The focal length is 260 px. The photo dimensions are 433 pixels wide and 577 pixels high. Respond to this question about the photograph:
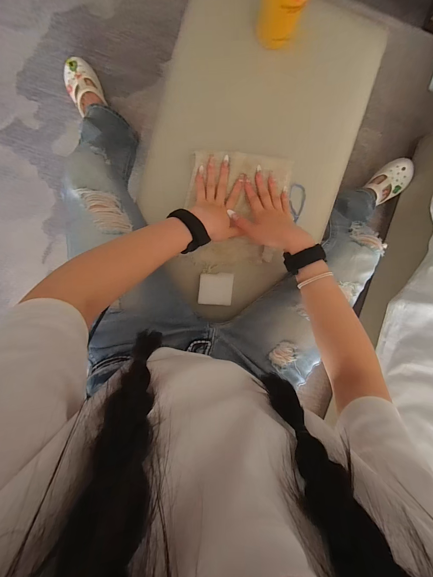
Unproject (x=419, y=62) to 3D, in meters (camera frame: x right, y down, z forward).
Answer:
(0.694, -0.773, 0.874)

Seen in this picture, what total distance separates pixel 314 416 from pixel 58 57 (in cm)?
122.4

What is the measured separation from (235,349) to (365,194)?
2.366 ft

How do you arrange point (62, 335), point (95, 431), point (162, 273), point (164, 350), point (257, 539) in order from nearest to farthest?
point (257, 539) < point (95, 431) < point (62, 335) < point (164, 350) < point (162, 273)

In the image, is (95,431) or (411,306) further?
(411,306)

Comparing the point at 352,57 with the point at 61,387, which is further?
the point at 352,57

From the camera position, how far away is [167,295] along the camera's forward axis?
1.496 feet

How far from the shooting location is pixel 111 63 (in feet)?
2.754

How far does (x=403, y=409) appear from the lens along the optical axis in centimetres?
60.5

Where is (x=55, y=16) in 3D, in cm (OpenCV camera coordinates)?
(-52.0, -87.6, 82.5)

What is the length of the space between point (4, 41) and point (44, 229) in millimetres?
591

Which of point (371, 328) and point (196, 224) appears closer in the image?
point (196, 224)

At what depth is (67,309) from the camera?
0.707 ft

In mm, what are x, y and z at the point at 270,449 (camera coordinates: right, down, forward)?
(44, 131, 208)

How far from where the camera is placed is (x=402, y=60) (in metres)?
0.885

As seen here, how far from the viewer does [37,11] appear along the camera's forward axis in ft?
2.686

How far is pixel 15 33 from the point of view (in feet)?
2.674

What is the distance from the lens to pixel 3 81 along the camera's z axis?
82.6 centimetres

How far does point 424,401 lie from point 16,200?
1272 millimetres

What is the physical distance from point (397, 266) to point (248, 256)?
0.647 metres

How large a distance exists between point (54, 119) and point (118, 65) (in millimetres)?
277

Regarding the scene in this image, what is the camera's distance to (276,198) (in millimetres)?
463

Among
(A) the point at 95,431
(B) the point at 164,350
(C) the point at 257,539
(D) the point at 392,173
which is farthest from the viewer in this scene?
(D) the point at 392,173
